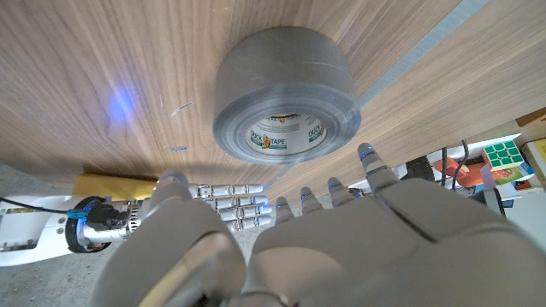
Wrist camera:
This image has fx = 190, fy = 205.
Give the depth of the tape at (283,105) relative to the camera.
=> 14.4 centimetres
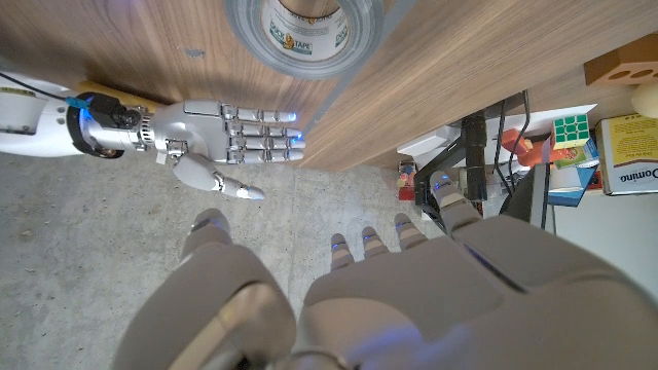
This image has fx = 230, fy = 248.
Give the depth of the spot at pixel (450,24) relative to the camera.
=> 25.2 centimetres
